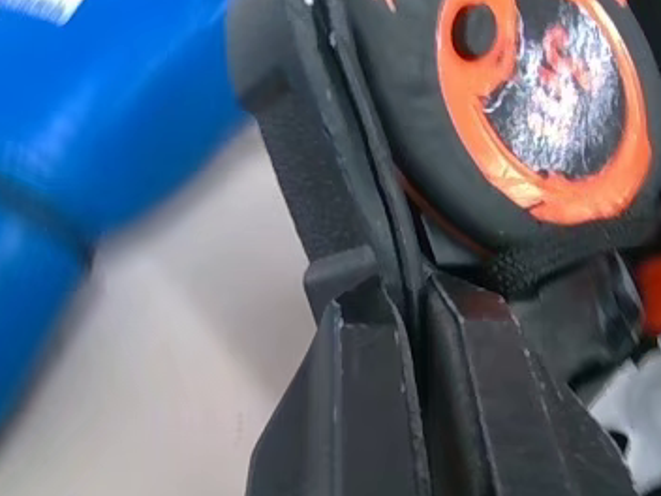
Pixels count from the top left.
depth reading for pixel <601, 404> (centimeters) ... 12.7
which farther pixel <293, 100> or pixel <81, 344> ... pixel <81, 344>
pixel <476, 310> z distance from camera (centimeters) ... 8.1
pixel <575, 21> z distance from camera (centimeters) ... 11.6
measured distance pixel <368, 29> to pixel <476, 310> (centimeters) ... 4.3
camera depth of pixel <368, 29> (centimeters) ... 10.1
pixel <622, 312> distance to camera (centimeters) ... 12.3
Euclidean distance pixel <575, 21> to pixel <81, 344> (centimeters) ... 13.0
